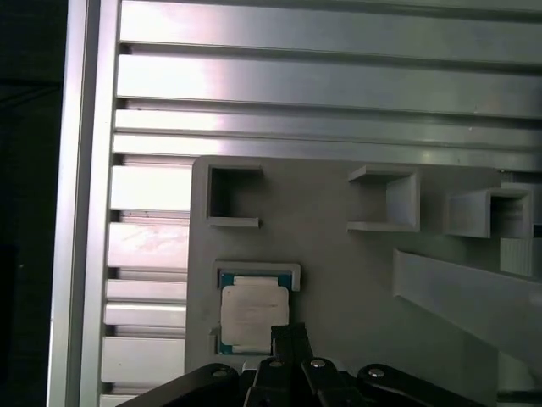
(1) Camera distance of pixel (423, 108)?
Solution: approx. 9.6 in
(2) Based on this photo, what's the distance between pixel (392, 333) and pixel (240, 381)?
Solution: approx. 6.3 in
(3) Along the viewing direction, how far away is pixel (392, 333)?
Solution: approx. 9.2 in
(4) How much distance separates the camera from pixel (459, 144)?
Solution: approx. 9.6 in
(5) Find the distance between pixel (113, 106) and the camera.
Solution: approx. 9.4 in
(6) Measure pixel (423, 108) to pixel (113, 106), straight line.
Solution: approx. 8.9 in
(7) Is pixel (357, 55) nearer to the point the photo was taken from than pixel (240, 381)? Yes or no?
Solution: no
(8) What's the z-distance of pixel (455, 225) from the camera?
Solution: approx. 8.8 in
